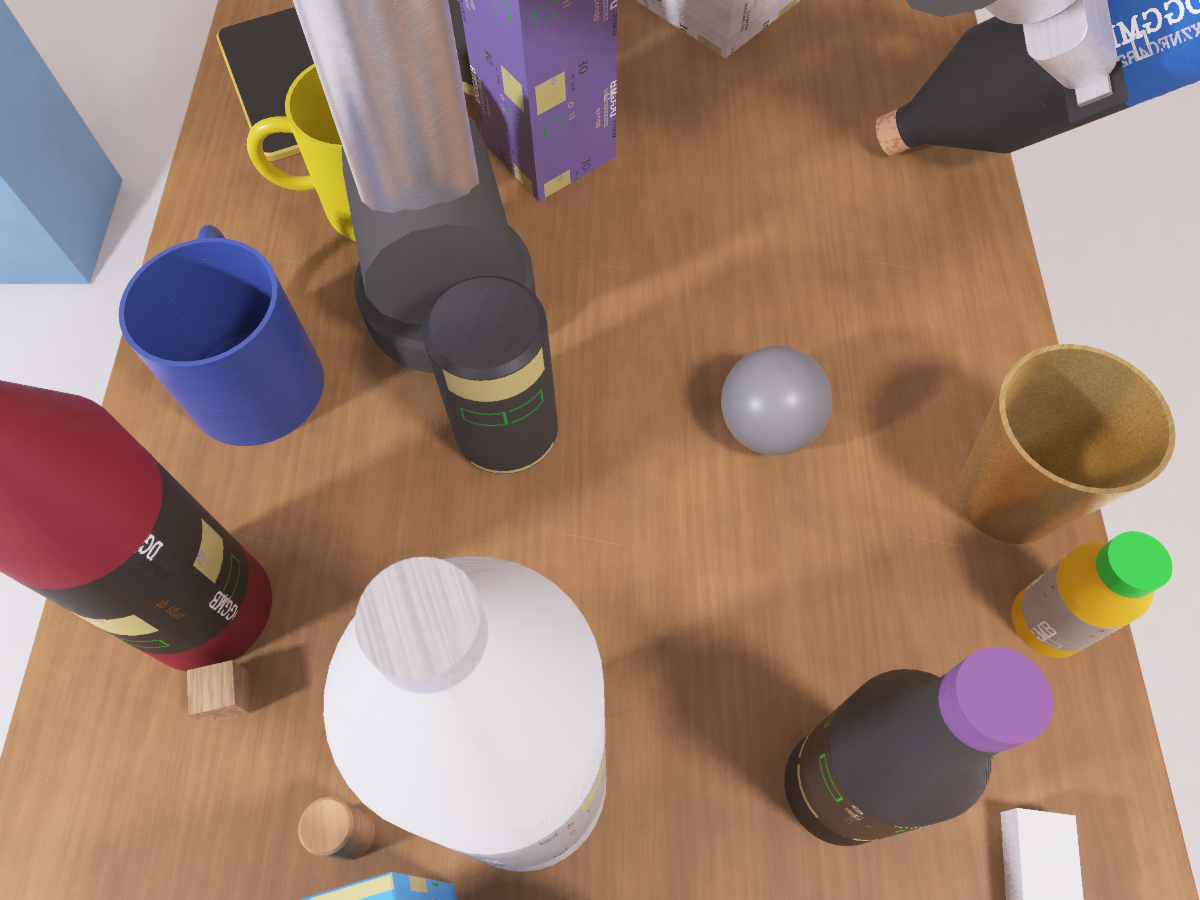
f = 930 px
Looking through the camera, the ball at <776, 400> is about 0.53m away.
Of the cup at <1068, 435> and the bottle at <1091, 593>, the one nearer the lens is the bottle.
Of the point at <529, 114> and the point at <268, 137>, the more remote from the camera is the point at <268, 137>.
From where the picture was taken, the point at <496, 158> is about 0.70m away.
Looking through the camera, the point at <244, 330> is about 0.62m away.
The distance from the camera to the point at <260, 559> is 0.56m.
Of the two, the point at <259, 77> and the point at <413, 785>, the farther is the point at <259, 77>.
